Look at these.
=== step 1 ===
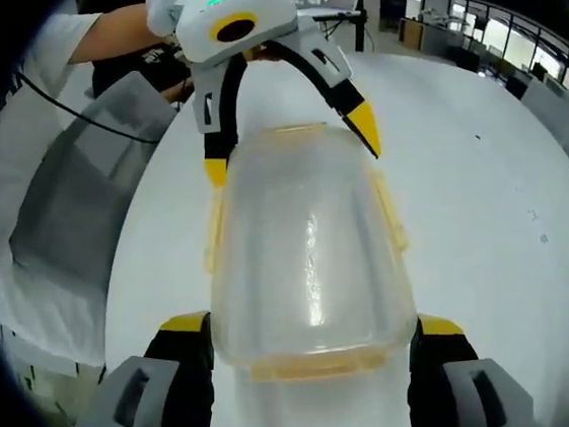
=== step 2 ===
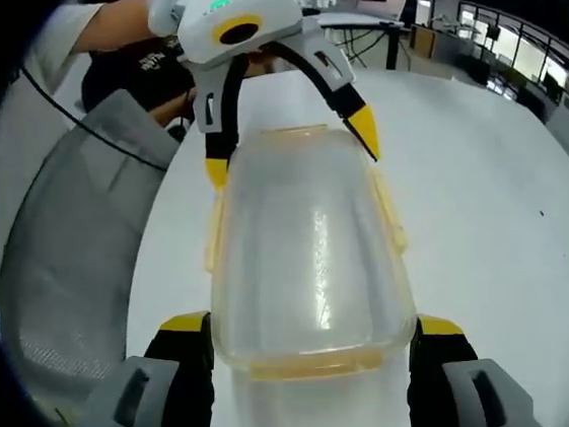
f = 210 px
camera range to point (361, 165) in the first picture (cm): 14.0
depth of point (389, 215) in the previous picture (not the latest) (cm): 11.7
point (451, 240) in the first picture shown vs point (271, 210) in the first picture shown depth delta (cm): 4.3
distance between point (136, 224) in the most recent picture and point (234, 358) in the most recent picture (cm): 26.4
